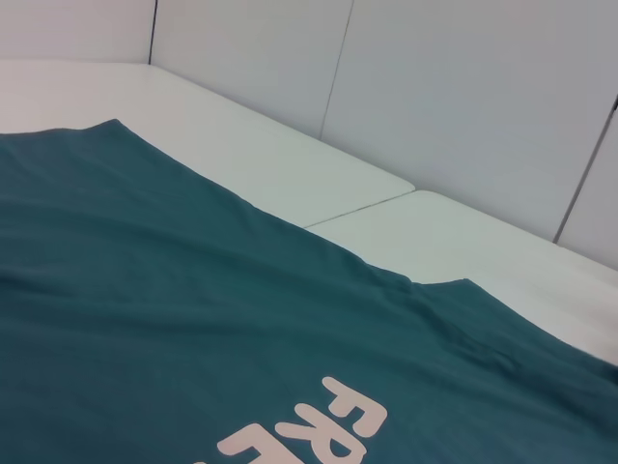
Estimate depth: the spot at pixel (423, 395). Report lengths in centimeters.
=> 39.4cm or so.
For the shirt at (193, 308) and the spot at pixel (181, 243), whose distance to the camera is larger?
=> The spot at pixel (181, 243) is the more distant one.
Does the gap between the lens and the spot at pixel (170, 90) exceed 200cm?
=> nope
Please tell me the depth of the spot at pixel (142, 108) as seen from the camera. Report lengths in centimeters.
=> Estimated at 82.9cm.
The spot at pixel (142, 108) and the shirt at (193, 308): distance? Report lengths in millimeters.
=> Around 498mm, point to point.
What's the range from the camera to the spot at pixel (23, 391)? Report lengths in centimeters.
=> Somewhere near 31.3cm.
